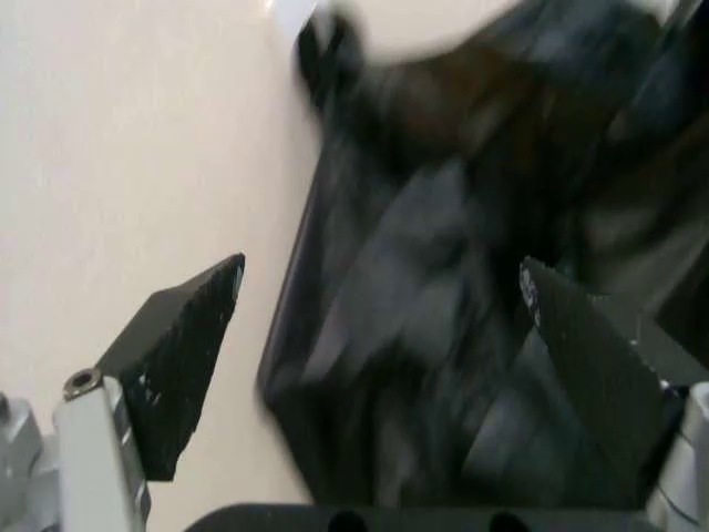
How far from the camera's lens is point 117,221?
10.32 inches

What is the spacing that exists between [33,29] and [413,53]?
241 mm

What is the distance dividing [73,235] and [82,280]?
1.09 inches

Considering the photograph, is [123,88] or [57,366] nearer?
[123,88]

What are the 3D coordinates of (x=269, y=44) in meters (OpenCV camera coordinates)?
(-0.053, -0.111, 0.236)

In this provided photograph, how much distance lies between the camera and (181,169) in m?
0.255

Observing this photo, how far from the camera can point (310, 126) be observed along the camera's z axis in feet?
0.834

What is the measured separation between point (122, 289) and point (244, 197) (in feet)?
0.369

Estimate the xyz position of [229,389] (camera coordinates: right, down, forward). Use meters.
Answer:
(-0.105, 0.078, 0.313)

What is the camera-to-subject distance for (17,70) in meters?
0.229

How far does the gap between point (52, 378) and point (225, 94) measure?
232 mm

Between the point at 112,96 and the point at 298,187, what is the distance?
130mm

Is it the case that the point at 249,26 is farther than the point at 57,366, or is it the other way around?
the point at 57,366

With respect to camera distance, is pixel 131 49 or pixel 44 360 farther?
pixel 44 360

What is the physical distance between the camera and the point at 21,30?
0.222m

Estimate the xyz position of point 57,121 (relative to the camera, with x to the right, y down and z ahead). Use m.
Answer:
(-0.197, -0.075, 0.239)

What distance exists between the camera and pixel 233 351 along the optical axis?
303 mm

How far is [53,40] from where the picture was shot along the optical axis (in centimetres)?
22.5

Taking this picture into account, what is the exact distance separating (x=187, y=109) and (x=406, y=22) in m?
0.154

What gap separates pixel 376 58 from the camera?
244 millimetres

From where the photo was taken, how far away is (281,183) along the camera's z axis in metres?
0.264
